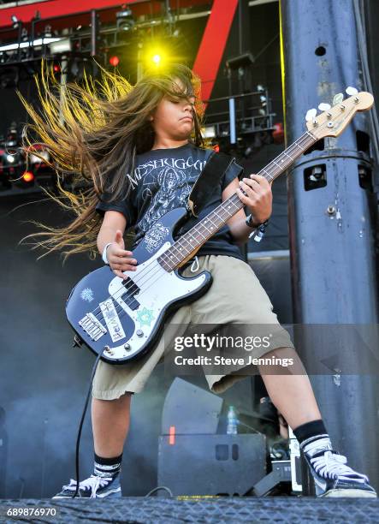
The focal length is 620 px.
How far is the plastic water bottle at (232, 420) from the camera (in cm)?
496.5
